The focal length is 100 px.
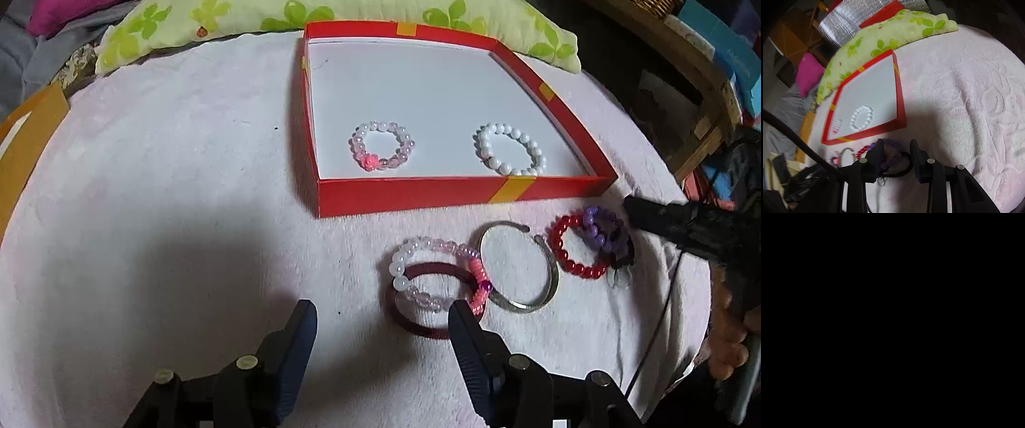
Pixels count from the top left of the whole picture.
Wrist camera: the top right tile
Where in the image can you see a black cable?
[796, 139]

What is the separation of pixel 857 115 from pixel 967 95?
0.784 feet

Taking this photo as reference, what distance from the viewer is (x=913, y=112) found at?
0.17 m

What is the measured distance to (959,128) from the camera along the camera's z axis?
4.66 inches

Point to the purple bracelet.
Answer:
[892,142]

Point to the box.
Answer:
(900,101)

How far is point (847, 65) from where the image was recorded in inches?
15.23

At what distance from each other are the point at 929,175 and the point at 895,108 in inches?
5.38

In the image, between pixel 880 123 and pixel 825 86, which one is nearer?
pixel 880 123

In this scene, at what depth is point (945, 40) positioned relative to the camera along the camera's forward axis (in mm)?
233

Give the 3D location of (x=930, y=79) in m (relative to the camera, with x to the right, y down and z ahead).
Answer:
(0.070, -0.074, 0.187)

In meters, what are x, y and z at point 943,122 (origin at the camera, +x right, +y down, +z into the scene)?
(0.069, 0.011, 0.136)

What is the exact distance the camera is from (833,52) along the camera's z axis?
79.1 cm

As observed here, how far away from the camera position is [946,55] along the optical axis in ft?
0.65

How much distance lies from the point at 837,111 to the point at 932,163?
13.48 inches

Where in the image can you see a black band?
[903, 172]

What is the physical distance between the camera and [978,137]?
96 millimetres

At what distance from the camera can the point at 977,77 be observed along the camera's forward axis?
0.13 metres

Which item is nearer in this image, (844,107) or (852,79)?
(844,107)

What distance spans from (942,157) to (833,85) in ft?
1.89

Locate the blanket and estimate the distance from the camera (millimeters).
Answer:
[967,98], 130 millimeters

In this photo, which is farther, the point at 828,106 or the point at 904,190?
the point at 828,106
